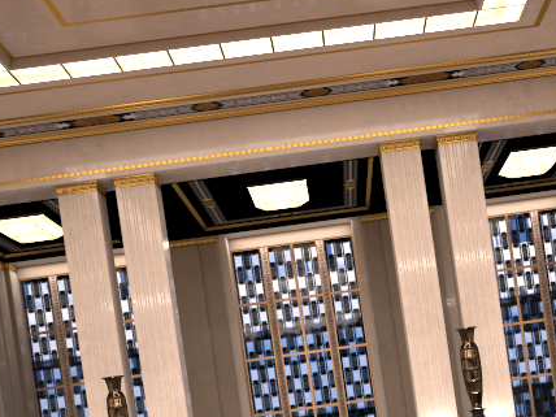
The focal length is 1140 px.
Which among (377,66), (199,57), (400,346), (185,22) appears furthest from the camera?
(400,346)

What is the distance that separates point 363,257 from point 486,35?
9.41 metres

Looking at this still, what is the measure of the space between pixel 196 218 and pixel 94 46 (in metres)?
8.60

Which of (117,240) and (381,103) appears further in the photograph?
(117,240)

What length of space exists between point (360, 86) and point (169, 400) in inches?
253

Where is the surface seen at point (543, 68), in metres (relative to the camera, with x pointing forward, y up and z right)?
(20.77, 2.47, 4.71)

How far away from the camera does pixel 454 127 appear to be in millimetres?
20795

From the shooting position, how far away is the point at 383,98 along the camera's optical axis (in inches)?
825

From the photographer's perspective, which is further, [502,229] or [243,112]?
[502,229]

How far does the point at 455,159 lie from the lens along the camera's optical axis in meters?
20.8

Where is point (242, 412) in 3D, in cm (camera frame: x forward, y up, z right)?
(2693, -476, -88)

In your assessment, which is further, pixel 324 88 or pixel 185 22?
pixel 324 88

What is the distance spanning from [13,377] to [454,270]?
1142cm

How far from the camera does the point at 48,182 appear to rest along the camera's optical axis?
828 inches

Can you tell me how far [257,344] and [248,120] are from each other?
827 centimetres

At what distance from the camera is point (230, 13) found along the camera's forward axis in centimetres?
1722

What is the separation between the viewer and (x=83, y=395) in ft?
91.3

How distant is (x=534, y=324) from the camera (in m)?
27.5

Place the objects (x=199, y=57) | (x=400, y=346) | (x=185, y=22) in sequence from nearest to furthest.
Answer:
(x=185, y=22), (x=199, y=57), (x=400, y=346)

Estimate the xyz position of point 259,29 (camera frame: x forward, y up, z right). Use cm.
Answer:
(1791, 259, -25)

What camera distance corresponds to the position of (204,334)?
89.4 ft

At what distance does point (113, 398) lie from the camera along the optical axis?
1901 centimetres

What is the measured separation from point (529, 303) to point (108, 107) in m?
12.1
